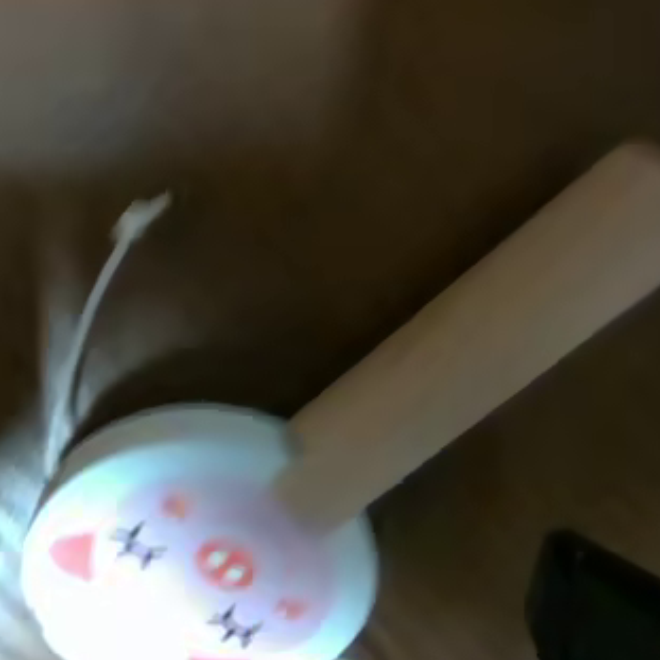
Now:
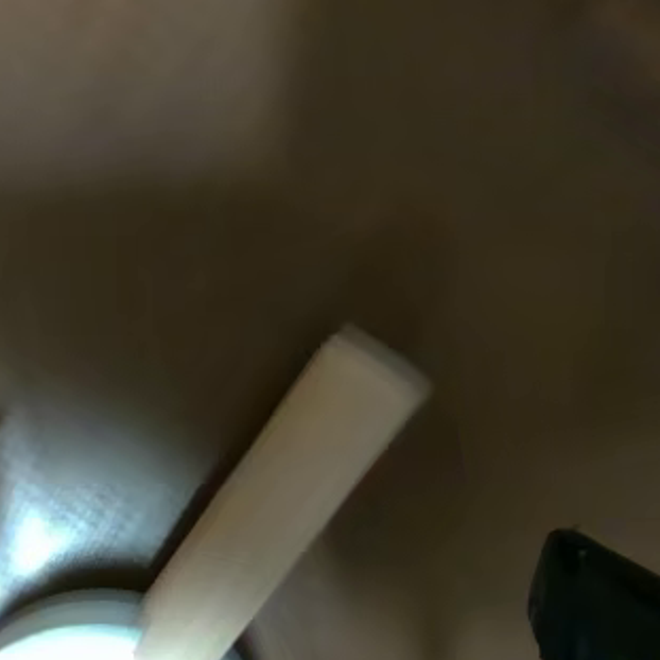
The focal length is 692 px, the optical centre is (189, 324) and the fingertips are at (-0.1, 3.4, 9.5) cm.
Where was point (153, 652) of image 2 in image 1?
[298, 482]
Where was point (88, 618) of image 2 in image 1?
[215, 434]
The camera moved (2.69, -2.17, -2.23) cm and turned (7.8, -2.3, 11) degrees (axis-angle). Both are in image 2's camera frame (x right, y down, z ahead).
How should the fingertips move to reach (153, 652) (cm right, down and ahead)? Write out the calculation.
Match in image 1: (298, 482)
Lens distortion: small
Corrected for the turn = (298, 482) rotated by (-7.8, 2.3, -11) degrees = (370, 558)
Disparity in x = 370 - 153 = 217 px
Pixels from centre = 370 - 189 = 181 px
Depth = (focal length · move right - pixels from centre · move ahead) / disparity = (692 · 2.69 - 181 · (-2.23)) / 217 = (1861.48 - (-403.63)) / 217 = 2265.11 / 217 = 10.4 cm
Right of the camera = (x - centre x) · depth / focal length = (153 - 189) · 10.4 / 692 = -0.5 cm
Down from the camera = (y - centre y) · depth / focal length = (652 - 324) · 10.4 / 692 = 4.9 cm
Offset = (right, down, depth) - fingertips = (-0.5, 4.9, 10.4) - (-0.1, 3.4, 9.5) = (-0.4, 1.5, 0.9) cm
Would closing now pinch that exact spot? no
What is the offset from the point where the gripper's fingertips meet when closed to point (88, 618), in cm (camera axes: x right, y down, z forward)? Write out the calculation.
Match in image 1: (215, 434)
Lens distortion: small
Corrected for the turn = (215, 434) rotated by (-7.8, 2.3, -11) degrees = (274, 523)
Disparity in x = 274 - 88 = 186 px
Pixels from centre = 274 - 189 = 85 px
Depth = (focal length · move right - pixels from centre · move ahead) / disparity = (692 · 2.69 - 85 · (-2.23)) / 186 = (1861.48 - (-189.55)) / 186 = 2051.03 / 186 = 11.0 cm
Right of the camera = (x - centre x) · depth / focal length = (88 - 189) · 11.0 / 692 = -1.6 cm
Down from the camera = (y - centre y) · depth / focal length = (618 - 324) · 11.0 / 692 = 4.7 cm
Offset = (right, down, depth) - fingertips = (-1.6, 4.7, 11.0) - (-0.1, 3.4, 9.5) = (-1.5, 1.3, 1.5) cm
Would closing now pinch that exact spot? no
